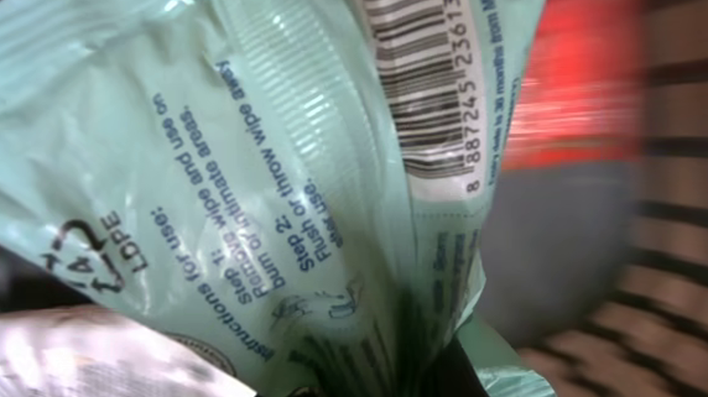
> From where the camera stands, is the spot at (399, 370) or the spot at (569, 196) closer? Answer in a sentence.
I'd say the spot at (399, 370).
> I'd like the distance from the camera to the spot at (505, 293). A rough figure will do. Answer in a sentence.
The spot at (505, 293) sits about 24 centimetres away.
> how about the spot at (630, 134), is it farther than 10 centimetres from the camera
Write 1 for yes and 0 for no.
1
